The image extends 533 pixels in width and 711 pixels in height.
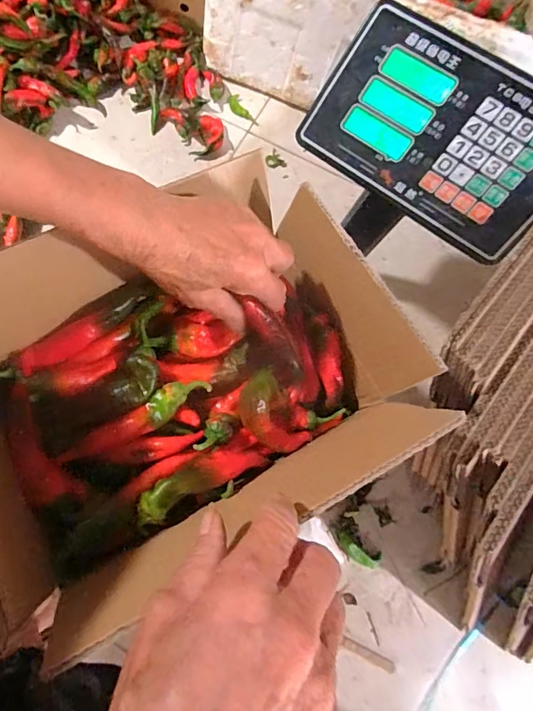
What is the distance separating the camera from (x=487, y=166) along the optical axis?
0.424 meters

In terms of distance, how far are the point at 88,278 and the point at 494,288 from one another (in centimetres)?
32.6

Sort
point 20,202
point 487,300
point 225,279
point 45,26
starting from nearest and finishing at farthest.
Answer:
point 20,202
point 225,279
point 487,300
point 45,26

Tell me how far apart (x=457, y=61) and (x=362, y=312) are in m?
0.252

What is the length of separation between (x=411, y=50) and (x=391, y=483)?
0.530 metres

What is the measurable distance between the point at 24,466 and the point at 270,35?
2.425 feet

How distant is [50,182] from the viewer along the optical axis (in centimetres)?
22.1

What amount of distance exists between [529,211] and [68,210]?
40.0 centimetres

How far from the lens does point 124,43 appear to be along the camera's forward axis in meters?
0.767

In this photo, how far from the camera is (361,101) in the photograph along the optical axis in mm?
425

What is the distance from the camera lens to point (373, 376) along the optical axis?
39.3 centimetres

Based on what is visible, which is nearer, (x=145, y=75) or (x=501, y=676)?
(x=501, y=676)

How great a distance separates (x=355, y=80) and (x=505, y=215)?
190 mm

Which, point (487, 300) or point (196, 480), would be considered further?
point (487, 300)

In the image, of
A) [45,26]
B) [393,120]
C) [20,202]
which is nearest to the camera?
[20,202]

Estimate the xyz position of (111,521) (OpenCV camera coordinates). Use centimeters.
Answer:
(-12.0, 11.9, 33.7)

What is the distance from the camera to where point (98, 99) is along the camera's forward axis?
746 mm

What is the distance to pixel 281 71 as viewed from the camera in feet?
2.421

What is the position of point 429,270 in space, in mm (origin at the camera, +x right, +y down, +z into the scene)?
(259, -152, 773)

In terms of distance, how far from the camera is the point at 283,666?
0.184m

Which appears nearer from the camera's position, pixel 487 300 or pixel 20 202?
pixel 20 202

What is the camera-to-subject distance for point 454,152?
425 mm

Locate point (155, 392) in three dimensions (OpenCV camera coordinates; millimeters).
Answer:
(-92, 26, 349)
